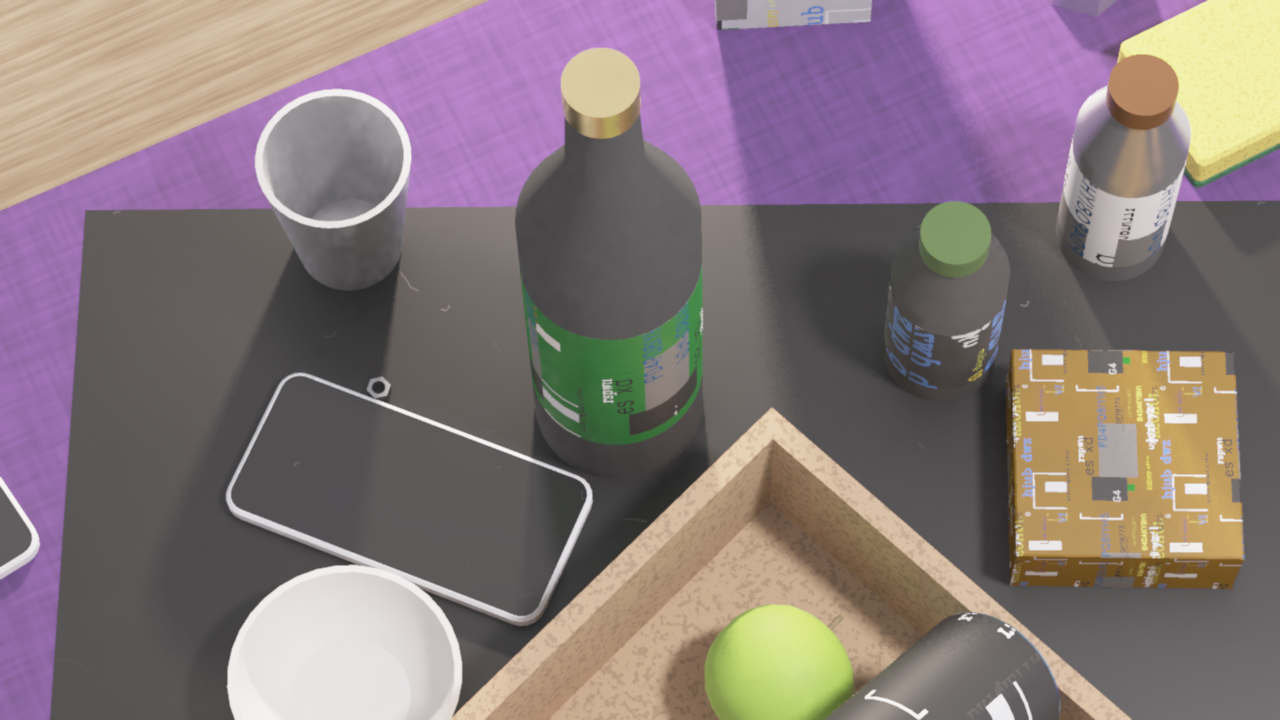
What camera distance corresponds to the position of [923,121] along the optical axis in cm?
171.2

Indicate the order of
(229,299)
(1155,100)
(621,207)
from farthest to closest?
(229,299)
(1155,100)
(621,207)

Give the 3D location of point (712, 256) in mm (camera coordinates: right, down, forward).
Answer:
(33, -48, 1685)

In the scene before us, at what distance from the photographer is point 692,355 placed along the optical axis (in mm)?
1566

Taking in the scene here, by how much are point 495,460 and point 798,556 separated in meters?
0.142

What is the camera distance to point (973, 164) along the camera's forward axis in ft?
5.586

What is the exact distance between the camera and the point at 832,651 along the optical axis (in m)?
1.544

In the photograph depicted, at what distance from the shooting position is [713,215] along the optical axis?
169.4 cm

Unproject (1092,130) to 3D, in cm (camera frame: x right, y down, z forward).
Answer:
(19.6, -9.9, 158.4)

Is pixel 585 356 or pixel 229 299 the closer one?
pixel 585 356

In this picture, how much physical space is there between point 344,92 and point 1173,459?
1.312ft

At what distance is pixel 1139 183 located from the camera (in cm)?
158.6

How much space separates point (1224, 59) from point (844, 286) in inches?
8.13

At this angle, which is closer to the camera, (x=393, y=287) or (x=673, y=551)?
(x=673, y=551)

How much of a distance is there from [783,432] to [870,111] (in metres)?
0.214

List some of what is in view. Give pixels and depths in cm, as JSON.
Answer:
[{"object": "cup", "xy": [338, 180], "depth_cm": 168.2}]

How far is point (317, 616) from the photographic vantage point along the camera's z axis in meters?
1.602

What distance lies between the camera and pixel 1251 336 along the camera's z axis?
5.458 feet
